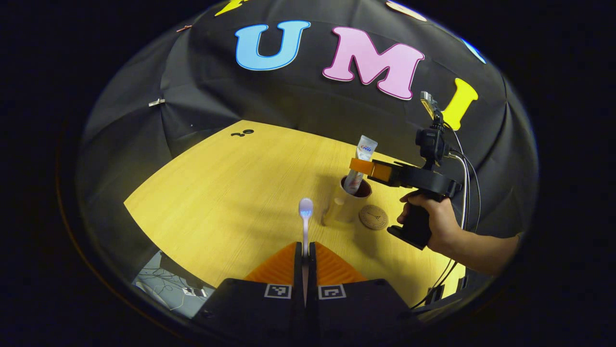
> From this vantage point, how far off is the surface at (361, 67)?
roughly 0.393 m
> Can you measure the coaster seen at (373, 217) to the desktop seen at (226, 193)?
roughly 0.392 m
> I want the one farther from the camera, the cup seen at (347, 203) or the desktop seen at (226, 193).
the desktop
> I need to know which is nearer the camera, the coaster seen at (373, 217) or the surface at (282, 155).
the coaster seen at (373, 217)
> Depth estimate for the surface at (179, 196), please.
roughly 0.311 m
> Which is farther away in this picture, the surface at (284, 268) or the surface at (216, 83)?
the surface at (216, 83)
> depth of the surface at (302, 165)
roughly 0.503 m
